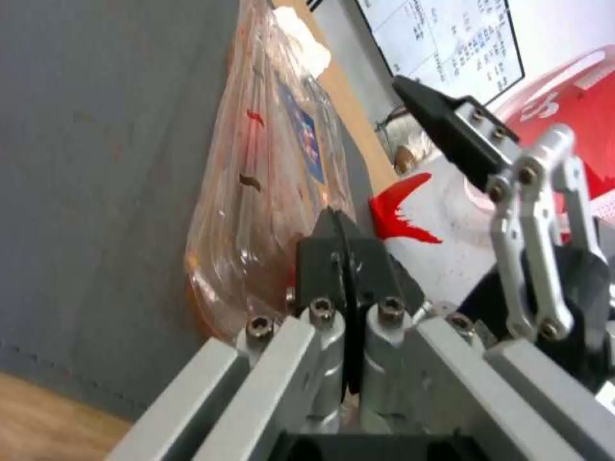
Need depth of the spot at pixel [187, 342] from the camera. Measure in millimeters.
119 millimeters.
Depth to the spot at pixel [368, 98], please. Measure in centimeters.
314.0 centimeters.
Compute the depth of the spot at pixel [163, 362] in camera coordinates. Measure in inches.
4.3 inches.
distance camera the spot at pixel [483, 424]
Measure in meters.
0.060 meters.
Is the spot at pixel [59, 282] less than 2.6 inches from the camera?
Nope.
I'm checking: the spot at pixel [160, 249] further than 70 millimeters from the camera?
Yep.
